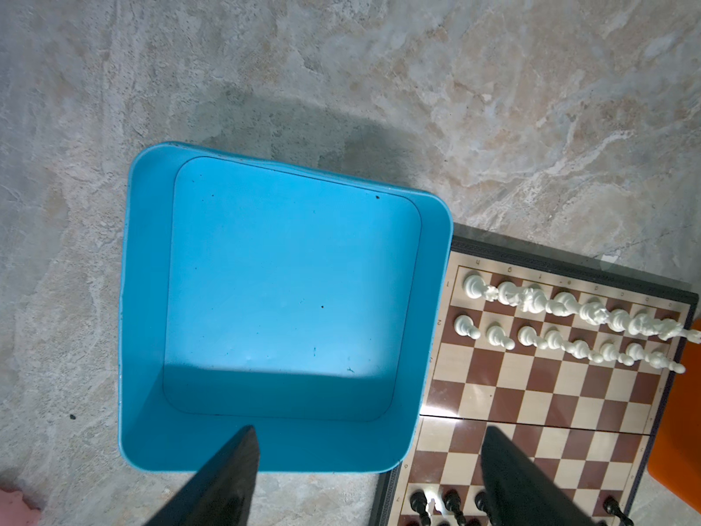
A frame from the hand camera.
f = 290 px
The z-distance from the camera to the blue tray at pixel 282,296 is 23.5 cm.
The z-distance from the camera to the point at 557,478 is 27.9 cm.
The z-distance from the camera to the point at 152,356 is 21.0 cm.
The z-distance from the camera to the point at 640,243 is 27.2 cm.
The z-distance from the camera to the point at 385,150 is 23.2 cm.
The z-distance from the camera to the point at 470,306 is 24.2 cm.
